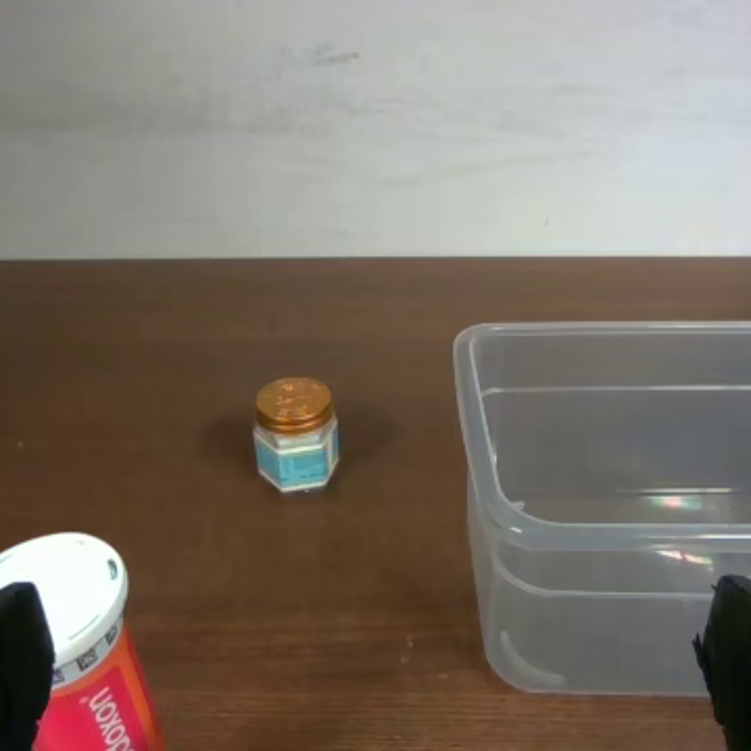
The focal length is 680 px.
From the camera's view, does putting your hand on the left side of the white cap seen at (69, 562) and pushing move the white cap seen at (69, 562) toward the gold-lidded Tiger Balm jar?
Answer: Yes.
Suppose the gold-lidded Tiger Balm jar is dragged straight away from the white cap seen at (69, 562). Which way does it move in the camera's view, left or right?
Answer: Right.
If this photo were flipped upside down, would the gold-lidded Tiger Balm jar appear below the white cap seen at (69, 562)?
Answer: Yes.
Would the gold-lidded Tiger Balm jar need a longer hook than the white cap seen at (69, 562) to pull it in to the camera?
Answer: Yes.
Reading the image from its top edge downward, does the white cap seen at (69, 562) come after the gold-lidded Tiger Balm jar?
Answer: Yes.
